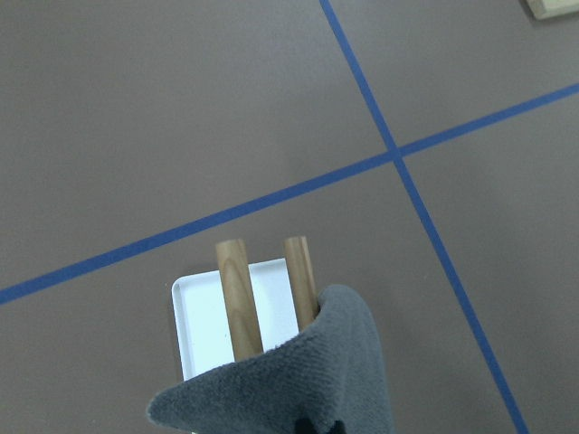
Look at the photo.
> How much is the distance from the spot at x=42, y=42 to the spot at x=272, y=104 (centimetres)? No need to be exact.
20 centimetres.
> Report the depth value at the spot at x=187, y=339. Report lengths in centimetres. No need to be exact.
32 centimetres.
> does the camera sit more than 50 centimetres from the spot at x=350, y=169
No.
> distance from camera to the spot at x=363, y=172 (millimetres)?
385 millimetres.
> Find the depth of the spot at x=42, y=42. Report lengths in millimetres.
349 millimetres.
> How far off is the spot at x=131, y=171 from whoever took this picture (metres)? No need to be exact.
0.34 metres.
